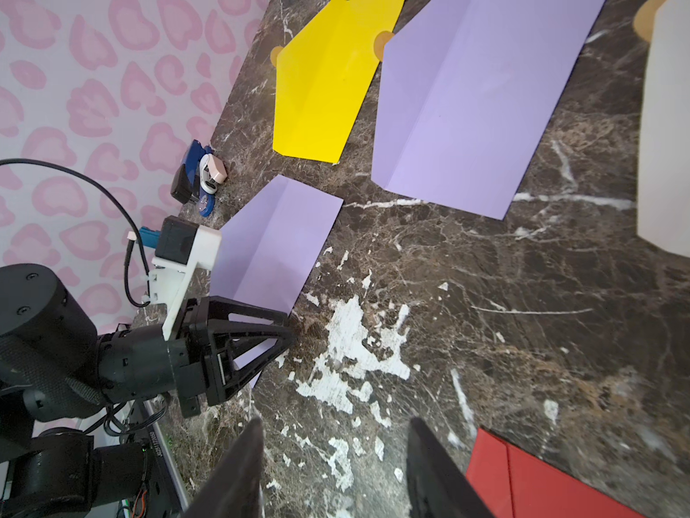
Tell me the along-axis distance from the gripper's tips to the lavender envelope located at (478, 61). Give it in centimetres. 24.9 centimetres or so.
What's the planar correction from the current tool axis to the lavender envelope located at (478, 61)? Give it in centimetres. Go 12.7 centimetres to the right and 12.2 centimetres up.
